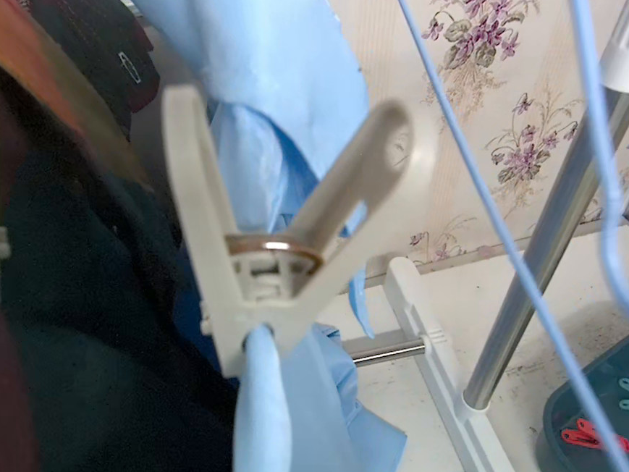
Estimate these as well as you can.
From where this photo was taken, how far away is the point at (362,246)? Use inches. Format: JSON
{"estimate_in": 3.3}
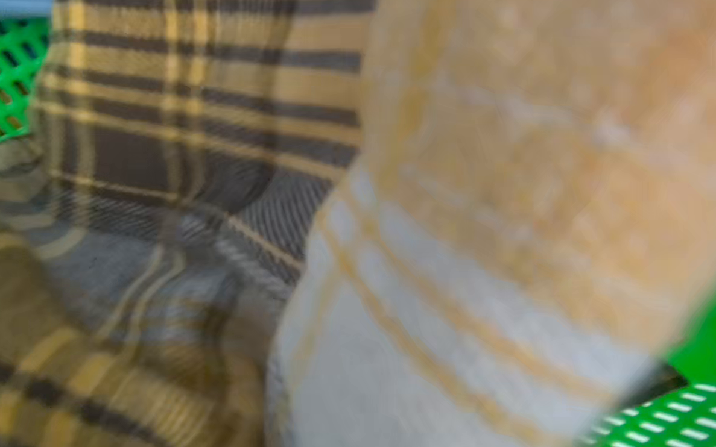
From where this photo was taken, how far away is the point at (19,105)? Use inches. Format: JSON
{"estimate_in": 5.6}
